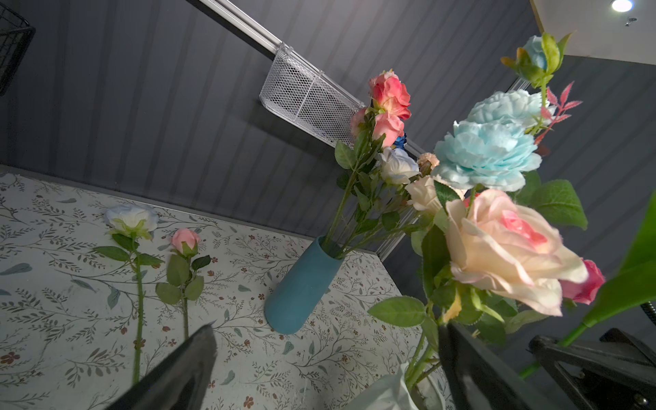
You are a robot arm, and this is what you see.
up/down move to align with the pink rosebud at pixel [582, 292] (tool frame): Down: 4.5 inches.
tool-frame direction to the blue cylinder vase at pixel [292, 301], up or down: Down.
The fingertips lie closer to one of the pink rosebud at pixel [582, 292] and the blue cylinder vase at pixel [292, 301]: the pink rosebud.
